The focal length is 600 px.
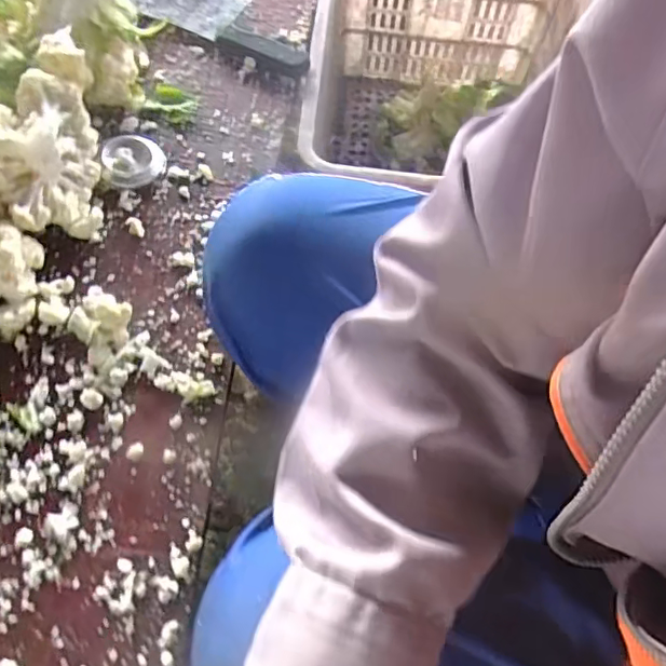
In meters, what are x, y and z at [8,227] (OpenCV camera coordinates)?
(-0.272, -0.089, 0.498)

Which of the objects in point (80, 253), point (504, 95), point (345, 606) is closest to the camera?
point (345, 606)

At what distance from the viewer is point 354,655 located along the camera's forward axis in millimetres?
238

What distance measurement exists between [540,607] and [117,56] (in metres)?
0.61

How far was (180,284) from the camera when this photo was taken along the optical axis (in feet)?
1.77

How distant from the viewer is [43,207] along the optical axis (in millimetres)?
523

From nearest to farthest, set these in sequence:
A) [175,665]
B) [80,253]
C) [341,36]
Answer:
1. [175,665]
2. [80,253]
3. [341,36]

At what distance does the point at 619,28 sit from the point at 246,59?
59.2 cm

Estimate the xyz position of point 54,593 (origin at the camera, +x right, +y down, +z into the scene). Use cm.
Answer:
(-19.5, 18.2, 41.7)

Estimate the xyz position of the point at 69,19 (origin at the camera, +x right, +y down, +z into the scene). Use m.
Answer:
(-0.256, -0.304, 0.579)

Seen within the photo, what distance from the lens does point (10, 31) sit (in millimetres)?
599

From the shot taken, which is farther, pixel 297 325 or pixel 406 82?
pixel 406 82

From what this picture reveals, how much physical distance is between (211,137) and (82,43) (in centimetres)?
14.8

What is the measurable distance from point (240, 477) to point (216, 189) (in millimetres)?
362

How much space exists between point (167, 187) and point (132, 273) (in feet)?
0.35

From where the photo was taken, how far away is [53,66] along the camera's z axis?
54.7 centimetres

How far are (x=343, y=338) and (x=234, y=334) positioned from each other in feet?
0.47

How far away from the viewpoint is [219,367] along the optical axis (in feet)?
1.65

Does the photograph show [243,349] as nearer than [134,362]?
Yes

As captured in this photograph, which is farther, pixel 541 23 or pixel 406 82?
pixel 406 82

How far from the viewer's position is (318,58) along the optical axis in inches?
26.84

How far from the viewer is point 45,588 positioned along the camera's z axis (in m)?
0.42

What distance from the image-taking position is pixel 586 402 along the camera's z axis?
22.0cm
